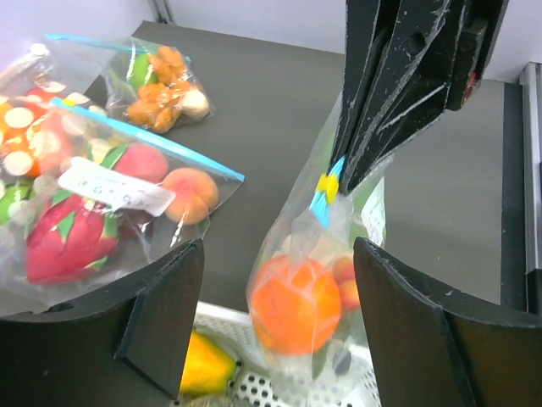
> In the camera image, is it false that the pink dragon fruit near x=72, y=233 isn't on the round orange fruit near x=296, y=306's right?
no
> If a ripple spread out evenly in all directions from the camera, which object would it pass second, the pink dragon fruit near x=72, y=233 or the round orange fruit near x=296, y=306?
the pink dragon fruit
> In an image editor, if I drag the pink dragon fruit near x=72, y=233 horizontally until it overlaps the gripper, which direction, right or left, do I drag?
right
